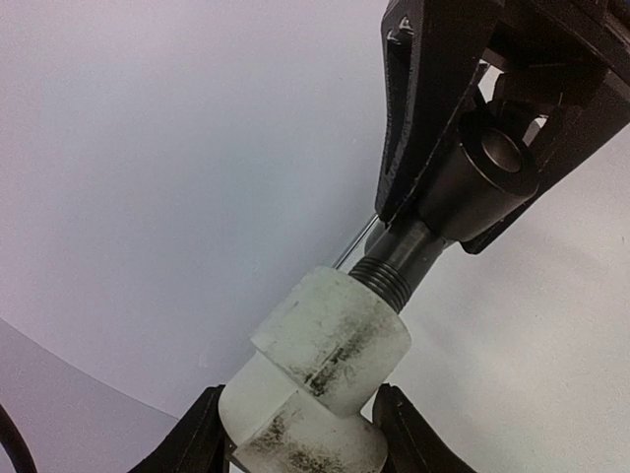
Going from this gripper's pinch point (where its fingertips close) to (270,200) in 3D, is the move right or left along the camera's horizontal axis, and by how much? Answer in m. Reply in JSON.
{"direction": "left", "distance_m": 0.055}

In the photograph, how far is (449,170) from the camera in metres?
0.085

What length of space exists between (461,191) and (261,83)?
0.416 meters

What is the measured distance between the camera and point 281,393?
0.229ft

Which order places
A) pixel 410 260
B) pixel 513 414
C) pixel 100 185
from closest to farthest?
pixel 410 260, pixel 513 414, pixel 100 185

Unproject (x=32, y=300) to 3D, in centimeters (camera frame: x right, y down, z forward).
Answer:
(-46.8, 11.9, 43.2)

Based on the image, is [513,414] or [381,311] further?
[513,414]

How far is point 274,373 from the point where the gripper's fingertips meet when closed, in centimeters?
2.8

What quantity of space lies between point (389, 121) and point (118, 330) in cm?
56.0

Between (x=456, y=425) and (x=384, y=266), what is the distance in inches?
8.32

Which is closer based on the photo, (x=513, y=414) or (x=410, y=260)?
(x=410, y=260)

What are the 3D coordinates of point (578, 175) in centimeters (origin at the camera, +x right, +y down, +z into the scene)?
(25.6, -5.1, 24.1)

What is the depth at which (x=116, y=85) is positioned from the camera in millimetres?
380

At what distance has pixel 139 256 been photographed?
46.7cm

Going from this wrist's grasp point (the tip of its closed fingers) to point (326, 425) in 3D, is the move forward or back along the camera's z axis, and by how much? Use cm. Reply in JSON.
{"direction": "back", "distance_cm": 2.4}

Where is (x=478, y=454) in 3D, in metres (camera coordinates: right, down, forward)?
(0.127, 0.165, 0.186)

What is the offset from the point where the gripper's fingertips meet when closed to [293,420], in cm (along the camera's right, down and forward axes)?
(-0.3, -1.0, -2.7)

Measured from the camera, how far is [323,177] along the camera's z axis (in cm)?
50.4

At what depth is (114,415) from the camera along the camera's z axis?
48.1 centimetres

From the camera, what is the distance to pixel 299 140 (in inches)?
18.78

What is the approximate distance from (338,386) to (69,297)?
55.6 cm

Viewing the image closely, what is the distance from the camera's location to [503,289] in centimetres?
25.7

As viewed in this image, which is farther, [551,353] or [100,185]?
[100,185]

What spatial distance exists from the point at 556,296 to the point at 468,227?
0.195 metres

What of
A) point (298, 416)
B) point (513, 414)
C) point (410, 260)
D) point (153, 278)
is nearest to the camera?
point (298, 416)

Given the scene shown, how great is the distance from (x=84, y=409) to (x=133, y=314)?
208 millimetres

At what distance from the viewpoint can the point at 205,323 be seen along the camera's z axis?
0.533 metres
